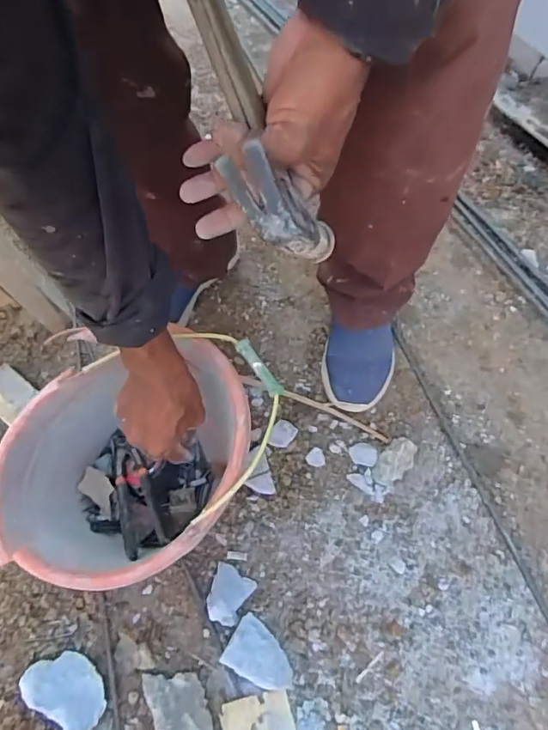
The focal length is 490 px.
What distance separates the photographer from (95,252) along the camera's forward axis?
1.200ft

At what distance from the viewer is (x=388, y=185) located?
490 millimetres

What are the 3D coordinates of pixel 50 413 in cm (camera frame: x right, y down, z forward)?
(-26.3, 5.7, 57.4)

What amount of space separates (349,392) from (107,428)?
1.169ft

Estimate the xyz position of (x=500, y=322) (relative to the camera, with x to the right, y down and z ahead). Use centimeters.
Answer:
(38.9, -7.3, 83.8)

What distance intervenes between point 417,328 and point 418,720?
546 mm

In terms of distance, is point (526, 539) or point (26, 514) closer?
point (26, 514)

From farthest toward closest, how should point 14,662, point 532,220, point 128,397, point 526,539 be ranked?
point 532,220
point 526,539
point 14,662
point 128,397

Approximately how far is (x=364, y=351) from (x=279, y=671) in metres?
0.442

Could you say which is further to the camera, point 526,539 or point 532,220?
point 532,220

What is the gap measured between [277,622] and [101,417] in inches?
14.04

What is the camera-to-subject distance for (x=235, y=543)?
2.237 ft

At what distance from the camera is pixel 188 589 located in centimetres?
65.3

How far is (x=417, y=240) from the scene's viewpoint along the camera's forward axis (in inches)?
22.10

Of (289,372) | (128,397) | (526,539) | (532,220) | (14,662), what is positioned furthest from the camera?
(532,220)

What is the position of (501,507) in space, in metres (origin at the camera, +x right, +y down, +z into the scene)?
(0.319, 0.201, 0.684)

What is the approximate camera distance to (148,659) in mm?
599

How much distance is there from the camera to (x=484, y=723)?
57.4 cm

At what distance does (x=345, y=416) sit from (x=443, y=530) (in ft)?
0.695

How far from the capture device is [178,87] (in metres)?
0.493

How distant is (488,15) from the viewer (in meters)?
0.328

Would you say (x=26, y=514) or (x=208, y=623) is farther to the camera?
(x=208, y=623)

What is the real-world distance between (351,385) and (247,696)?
426 millimetres
